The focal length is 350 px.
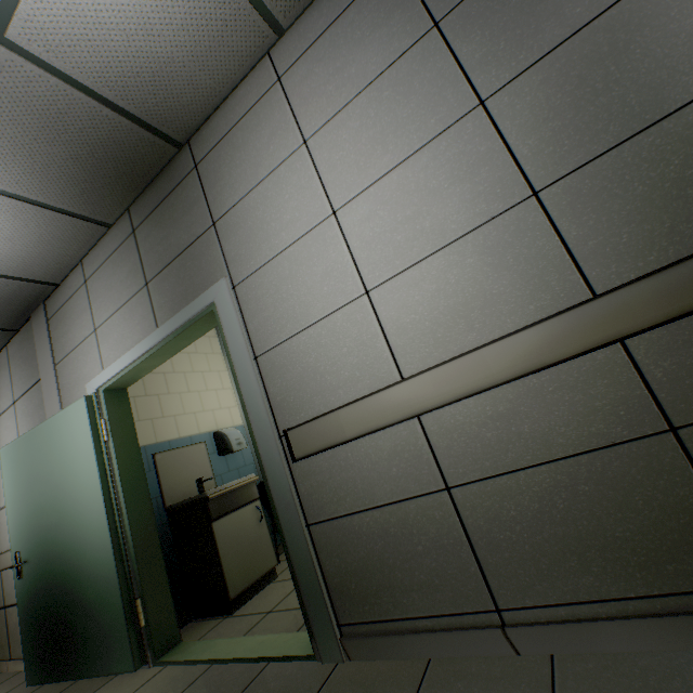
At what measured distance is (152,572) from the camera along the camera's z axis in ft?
8.68

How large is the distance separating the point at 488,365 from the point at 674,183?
860 millimetres

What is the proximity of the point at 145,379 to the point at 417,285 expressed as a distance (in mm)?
3257

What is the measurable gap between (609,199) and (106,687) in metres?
4.07

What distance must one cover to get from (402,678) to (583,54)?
259 centimetres

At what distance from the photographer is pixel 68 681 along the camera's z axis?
2742mm

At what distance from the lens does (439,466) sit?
1534mm

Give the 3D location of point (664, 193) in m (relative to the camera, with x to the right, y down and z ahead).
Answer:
(1.09, -0.53, 1.19)

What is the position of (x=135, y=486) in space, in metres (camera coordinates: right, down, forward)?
(-1.70, 1.14, 2.80)

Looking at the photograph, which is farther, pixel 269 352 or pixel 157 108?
pixel 157 108

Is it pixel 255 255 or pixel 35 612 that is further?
pixel 35 612

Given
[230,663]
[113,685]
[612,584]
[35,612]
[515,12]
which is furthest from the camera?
[35,612]

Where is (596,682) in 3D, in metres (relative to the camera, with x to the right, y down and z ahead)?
(0.81, 1.08, 1.12)

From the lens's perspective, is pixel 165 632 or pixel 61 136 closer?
pixel 61 136

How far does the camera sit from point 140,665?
2.43m

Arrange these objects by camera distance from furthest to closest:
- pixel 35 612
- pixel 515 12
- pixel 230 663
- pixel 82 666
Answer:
pixel 35 612, pixel 82 666, pixel 230 663, pixel 515 12

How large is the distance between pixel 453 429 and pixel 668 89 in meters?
1.44

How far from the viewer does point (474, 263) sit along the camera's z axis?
4.89ft

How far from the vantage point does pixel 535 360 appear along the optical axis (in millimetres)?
1326

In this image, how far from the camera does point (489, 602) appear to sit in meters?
1.42

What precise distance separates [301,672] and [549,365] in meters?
1.91

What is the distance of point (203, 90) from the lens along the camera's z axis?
2.18 metres

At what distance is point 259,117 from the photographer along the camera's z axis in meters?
2.15
